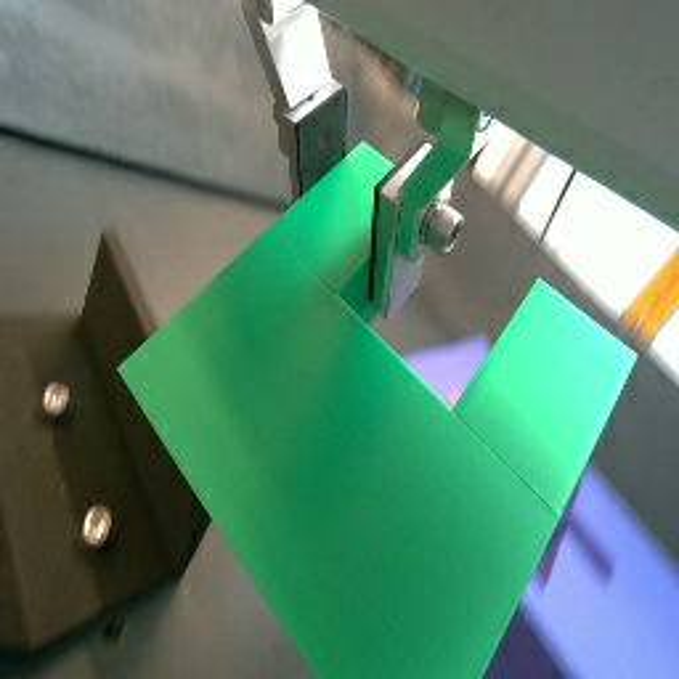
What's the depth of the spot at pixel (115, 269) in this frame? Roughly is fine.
19 centimeters
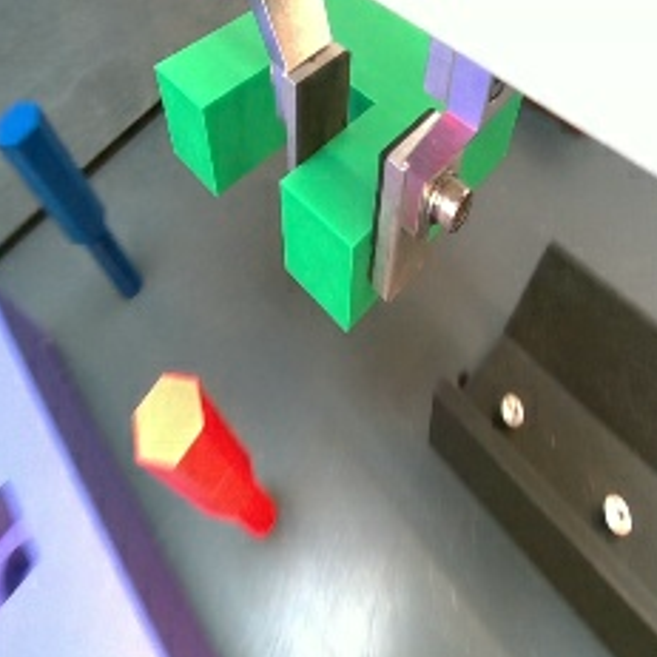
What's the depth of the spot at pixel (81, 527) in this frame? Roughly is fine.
17 centimeters
